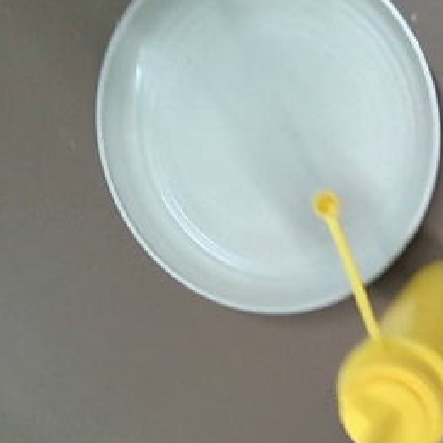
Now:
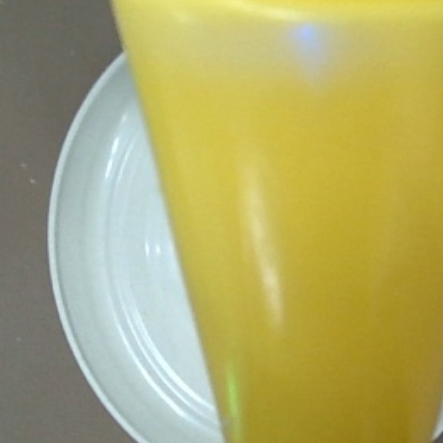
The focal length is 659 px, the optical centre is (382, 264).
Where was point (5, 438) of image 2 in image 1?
[106, 341]
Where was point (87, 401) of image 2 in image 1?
[162, 290]
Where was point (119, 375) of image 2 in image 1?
[185, 255]
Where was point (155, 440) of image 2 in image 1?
[225, 290]
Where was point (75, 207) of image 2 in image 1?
[117, 141]
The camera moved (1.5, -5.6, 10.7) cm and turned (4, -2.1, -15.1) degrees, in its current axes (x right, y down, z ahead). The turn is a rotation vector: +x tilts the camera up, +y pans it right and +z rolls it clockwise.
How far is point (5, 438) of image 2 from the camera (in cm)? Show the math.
In image 1: (106, 341)
Lens distortion: too large to triangulate
Depth ≈ 34.1 cm
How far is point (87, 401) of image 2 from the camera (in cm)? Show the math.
In image 1: (162, 290)
Lens distortion: small
Without the rotation = (162, 290) rotated by (-4, 2.1, 15.1) degrees = (183, 281)
Disparity in y = 281 - 401 = -120 px
Pixels from centre = 281 - 264 = 17 px
Depth = (focal length · move down - pixels from centre · move ahead) / disparity = (659 · (-5.6) - 17 · 10.7) / (-120) = (-3690.4 - 181.9) / (-120) = -3872.3 / (-120) = 32.3 cm
